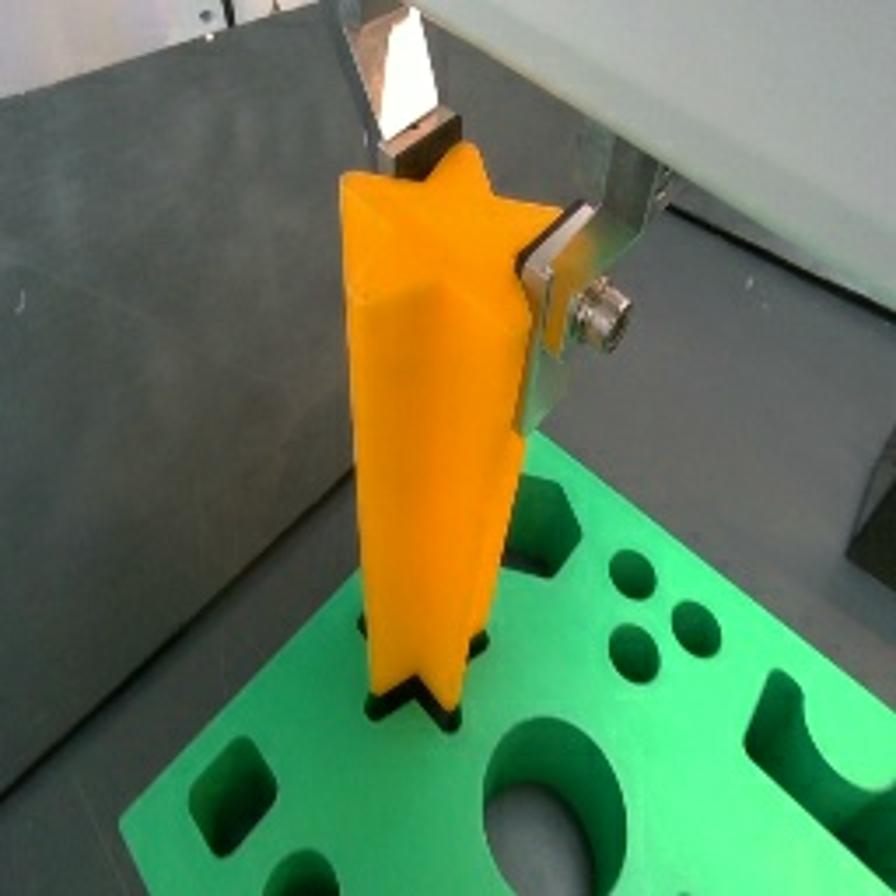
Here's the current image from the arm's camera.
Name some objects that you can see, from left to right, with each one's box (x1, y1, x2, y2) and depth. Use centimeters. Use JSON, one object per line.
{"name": "green shape sorter board", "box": [122, 438, 896, 896], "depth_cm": 21.0}
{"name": "black plastic part", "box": [847, 430, 896, 592], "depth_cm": 31.0}

